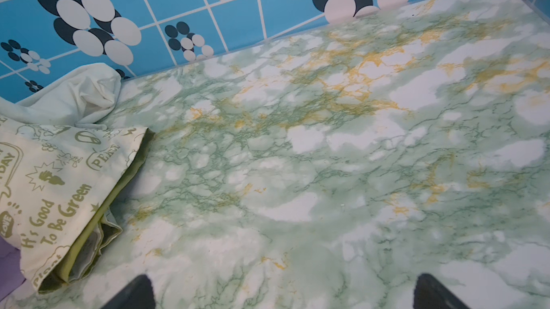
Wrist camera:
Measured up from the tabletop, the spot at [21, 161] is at 4 in.
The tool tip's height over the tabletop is 6 in.
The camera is 10 in above the tabletop.
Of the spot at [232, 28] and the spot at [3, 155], the spot at [232, 28] is lower.
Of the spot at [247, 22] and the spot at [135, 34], the spot at [135, 34] is higher.
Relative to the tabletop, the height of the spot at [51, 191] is 3 in.
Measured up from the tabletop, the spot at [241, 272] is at 0 in.
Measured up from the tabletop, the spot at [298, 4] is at 1 in.
